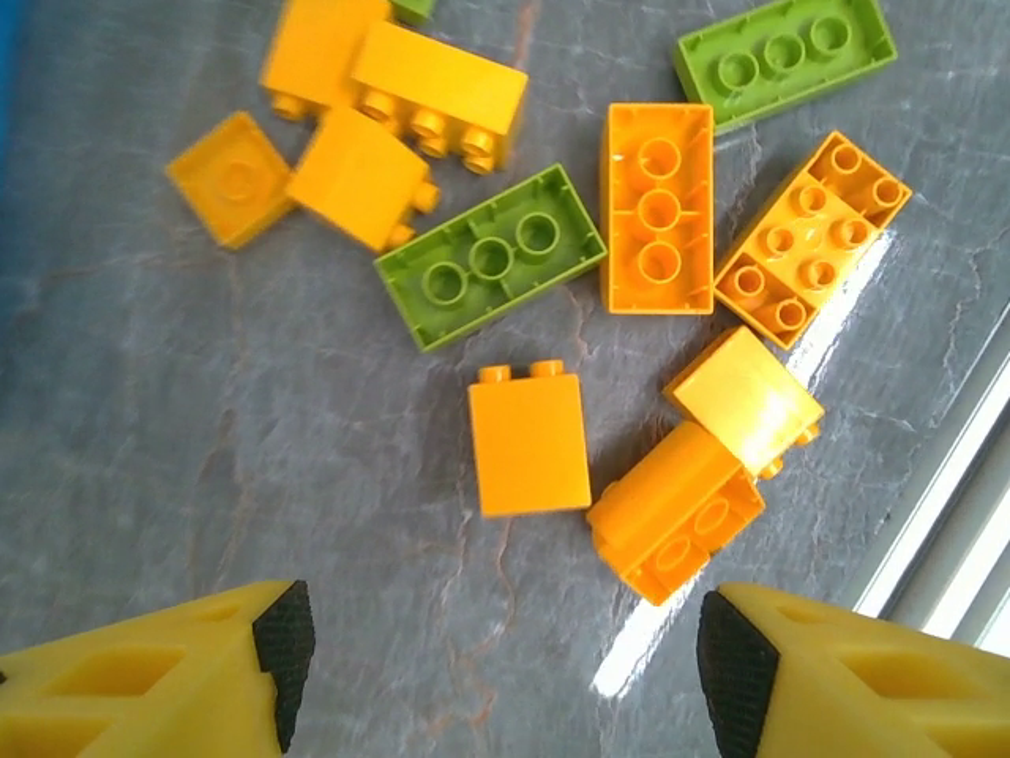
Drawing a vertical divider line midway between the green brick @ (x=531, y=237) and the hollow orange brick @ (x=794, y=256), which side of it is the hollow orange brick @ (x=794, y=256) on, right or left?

right

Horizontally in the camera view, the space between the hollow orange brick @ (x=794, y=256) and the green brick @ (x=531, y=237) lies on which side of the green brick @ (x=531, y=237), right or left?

right

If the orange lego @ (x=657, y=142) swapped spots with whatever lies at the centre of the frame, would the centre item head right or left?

right

